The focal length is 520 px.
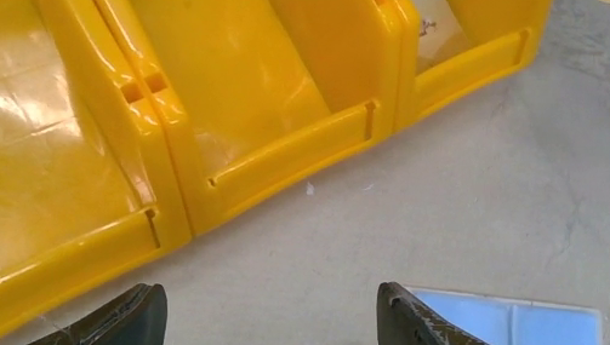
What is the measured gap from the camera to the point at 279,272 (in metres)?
0.28

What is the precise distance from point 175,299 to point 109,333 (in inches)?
6.29

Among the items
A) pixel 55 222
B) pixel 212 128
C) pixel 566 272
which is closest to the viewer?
pixel 55 222

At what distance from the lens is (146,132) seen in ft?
0.63

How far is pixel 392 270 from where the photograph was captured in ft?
0.98

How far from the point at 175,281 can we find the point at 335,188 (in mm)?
103

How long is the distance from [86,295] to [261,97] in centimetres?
13.8

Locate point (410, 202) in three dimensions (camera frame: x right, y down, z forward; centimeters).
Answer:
(6.3, 1.9, 31.4)

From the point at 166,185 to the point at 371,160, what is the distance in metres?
0.14

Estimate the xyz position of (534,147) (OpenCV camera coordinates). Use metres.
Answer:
(0.157, -0.017, 0.360)

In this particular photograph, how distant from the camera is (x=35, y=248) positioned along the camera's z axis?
0.776ft

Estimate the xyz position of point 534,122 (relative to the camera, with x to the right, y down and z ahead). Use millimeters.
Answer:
(158, -34, 365)

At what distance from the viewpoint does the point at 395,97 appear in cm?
26.7

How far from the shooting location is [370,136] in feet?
0.90

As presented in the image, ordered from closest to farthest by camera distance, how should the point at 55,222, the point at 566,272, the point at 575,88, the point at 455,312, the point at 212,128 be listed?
the point at 55,222 < the point at 212,128 < the point at 455,312 < the point at 566,272 < the point at 575,88

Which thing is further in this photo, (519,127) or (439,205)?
(519,127)

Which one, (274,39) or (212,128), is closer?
(212,128)

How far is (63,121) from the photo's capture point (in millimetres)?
256

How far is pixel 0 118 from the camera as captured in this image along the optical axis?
0.25 meters

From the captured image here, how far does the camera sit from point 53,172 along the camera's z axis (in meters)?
0.25

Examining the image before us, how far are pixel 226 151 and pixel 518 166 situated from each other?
0.20 m

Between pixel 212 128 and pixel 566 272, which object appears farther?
pixel 566 272

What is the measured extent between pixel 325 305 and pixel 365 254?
0.125 ft
